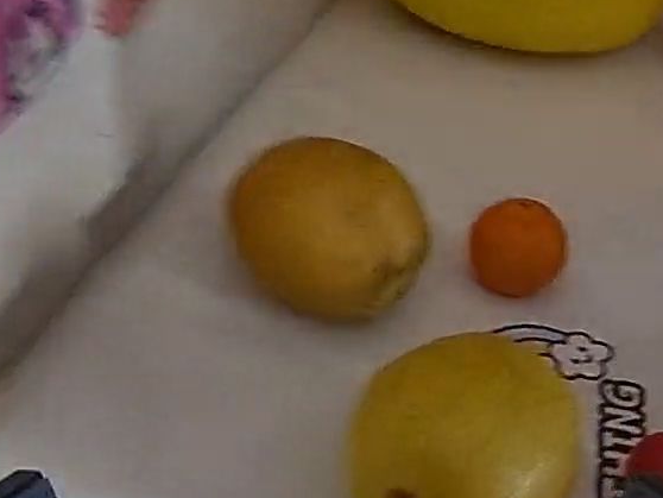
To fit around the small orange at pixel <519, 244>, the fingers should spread 32 millimetres.
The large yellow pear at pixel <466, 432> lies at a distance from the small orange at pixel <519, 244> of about 115 millimetres.
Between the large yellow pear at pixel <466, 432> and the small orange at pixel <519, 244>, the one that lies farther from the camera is the small orange.
